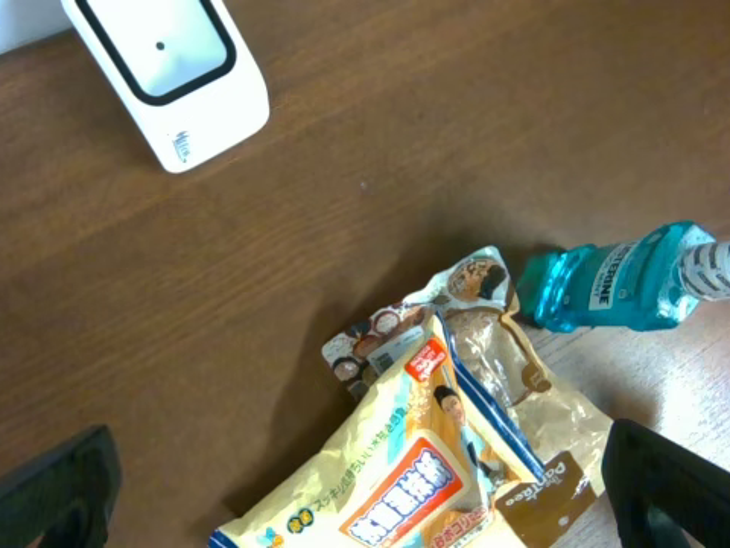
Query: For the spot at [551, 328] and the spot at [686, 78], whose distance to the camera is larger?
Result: the spot at [686, 78]
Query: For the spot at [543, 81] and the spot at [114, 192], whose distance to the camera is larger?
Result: the spot at [543, 81]
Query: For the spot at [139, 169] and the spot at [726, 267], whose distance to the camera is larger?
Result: the spot at [139, 169]
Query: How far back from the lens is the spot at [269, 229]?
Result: about 38.7cm
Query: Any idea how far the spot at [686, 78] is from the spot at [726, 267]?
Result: about 32.4cm
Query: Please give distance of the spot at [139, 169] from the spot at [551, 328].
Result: about 35.0cm
